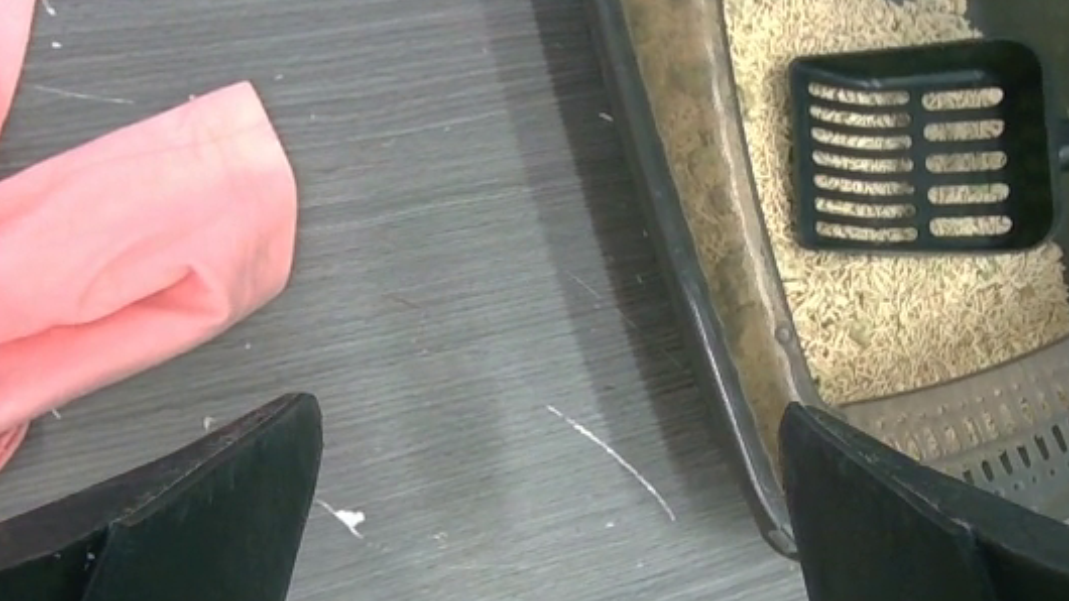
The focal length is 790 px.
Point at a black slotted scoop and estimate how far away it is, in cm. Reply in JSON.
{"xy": [928, 148], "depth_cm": 37.7}
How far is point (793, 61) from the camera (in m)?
0.37
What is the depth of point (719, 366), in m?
0.30
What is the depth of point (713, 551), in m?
0.36
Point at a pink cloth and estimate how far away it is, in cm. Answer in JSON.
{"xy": [95, 265], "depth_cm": 28.7}
